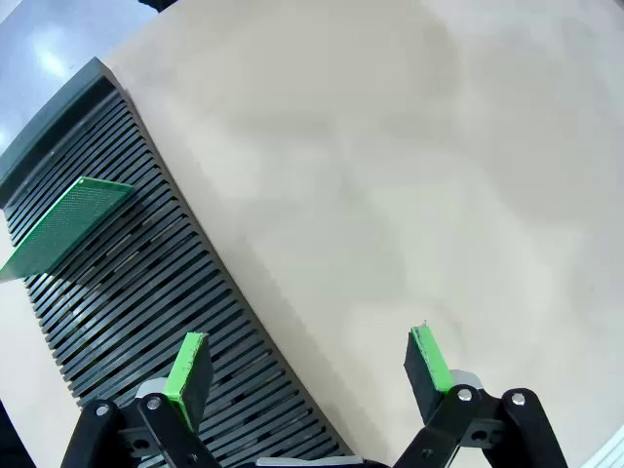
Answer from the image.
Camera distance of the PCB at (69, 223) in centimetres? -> 21.3 cm
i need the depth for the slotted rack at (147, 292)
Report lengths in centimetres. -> 23.5 cm
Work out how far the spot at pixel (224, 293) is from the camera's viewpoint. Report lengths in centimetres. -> 23.2 cm
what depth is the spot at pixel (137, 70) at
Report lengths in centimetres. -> 28.7 cm
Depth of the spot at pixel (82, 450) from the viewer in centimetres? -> 6.9 cm
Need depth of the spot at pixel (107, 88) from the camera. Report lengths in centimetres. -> 25.3 cm
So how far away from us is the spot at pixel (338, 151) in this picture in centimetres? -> 25.6 cm
